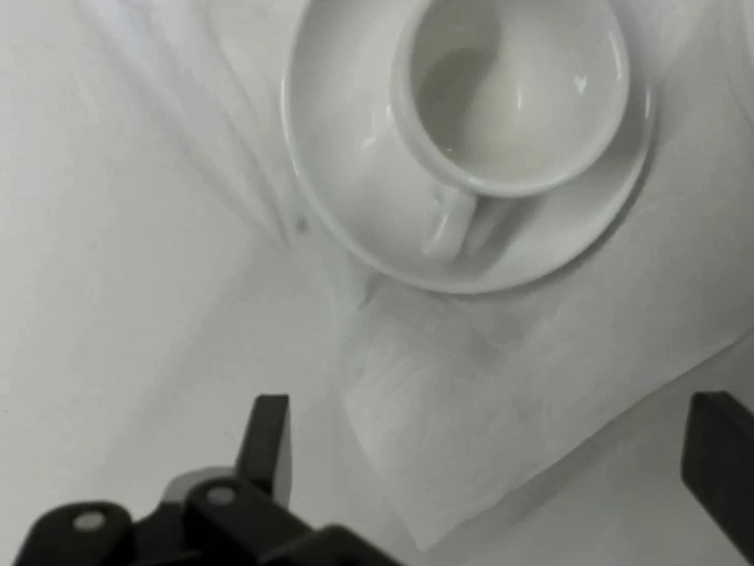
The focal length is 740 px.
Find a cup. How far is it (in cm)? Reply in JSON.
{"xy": [511, 62], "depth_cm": 23.6}
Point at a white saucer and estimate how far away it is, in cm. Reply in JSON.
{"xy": [538, 232], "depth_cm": 23.9}
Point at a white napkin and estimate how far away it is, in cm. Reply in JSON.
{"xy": [489, 378], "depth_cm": 25.1}
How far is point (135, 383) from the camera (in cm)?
24.4
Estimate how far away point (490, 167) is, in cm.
24.0
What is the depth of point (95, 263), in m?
0.24
